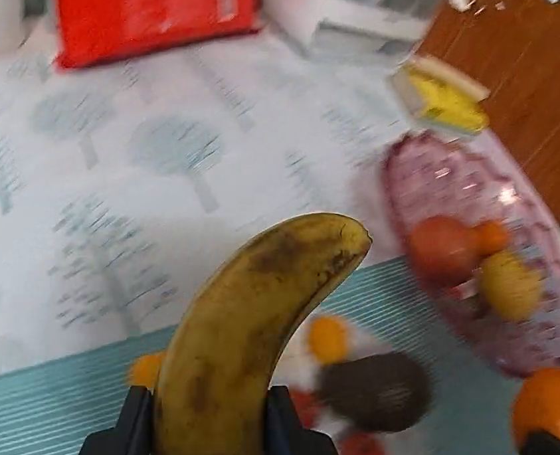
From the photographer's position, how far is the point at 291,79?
0.522m

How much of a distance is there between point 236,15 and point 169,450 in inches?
21.40

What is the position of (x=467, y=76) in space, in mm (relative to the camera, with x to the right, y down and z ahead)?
(1014, -823, 1909)

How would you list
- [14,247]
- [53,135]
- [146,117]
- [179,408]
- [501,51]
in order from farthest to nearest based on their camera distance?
[501,51], [146,117], [53,135], [14,247], [179,408]

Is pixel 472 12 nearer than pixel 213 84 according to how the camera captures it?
No

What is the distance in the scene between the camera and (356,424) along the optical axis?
25.3 cm

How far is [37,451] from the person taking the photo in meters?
0.183

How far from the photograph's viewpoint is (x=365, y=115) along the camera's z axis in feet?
1.739

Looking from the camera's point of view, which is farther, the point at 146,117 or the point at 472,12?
the point at 472,12

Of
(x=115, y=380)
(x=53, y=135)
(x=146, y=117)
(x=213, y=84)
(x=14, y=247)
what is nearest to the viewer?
(x=115, y=380)

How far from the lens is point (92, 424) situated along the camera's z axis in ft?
0.677

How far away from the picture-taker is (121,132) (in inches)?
14.26

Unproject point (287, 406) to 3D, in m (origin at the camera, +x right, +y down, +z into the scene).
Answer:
(0.003, 0.047, 0.102)

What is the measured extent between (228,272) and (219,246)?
0.670ft

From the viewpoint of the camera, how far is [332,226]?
135 mm

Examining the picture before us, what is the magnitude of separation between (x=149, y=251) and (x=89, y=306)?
0.210 feet

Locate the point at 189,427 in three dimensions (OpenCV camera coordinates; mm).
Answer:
(-22, 51, 94)

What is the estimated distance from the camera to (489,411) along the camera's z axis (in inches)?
12.64

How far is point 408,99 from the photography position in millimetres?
572

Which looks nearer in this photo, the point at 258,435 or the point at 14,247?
the point at 258,435

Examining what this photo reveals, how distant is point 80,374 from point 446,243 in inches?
12.10

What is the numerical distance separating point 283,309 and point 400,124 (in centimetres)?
50.0

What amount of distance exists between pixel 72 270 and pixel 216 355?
20.6 centimetres
